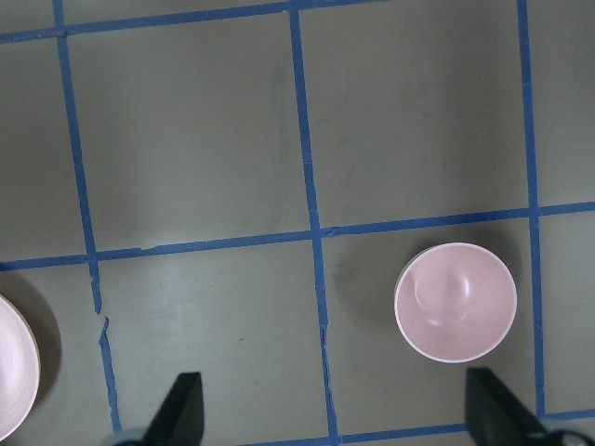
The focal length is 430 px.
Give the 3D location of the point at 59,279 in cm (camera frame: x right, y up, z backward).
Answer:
(-26.2, -6.0, -47.1)

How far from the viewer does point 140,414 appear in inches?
19.04

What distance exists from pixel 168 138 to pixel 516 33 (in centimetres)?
38.2

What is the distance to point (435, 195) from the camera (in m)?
0.466

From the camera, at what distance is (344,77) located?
0.454 meters

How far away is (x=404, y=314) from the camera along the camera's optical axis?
1.483 feet

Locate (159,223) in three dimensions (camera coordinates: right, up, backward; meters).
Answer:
(-0.150, 0.001, -0.467)

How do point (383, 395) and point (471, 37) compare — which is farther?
point (383, 395)

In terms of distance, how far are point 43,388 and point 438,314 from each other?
44.7cm

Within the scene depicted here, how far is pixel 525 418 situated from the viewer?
11.3 centimetres

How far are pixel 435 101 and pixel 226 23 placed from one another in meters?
0.234

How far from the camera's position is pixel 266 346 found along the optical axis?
0.478 metres

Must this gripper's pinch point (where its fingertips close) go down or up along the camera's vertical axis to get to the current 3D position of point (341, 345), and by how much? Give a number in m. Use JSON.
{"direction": "down", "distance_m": 0.076}

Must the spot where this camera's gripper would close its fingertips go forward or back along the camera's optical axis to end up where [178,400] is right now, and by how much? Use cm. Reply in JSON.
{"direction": "back", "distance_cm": 3.6}

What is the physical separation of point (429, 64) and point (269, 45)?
16.9cm

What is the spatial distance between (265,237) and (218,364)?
15.2 centimetres

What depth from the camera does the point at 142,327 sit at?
476 millimetres

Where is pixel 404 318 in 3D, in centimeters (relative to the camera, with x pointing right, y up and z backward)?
(11.1, -9.8, -45.0)

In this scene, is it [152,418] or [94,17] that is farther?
[152,418]

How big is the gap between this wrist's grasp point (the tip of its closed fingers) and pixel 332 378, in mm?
342

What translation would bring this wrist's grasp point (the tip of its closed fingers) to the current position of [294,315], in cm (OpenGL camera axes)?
(-1.7, -4.3, -31.5)

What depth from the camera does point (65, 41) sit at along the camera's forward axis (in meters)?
0.450

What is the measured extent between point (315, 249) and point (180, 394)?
347mm

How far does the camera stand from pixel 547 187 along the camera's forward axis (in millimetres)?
465
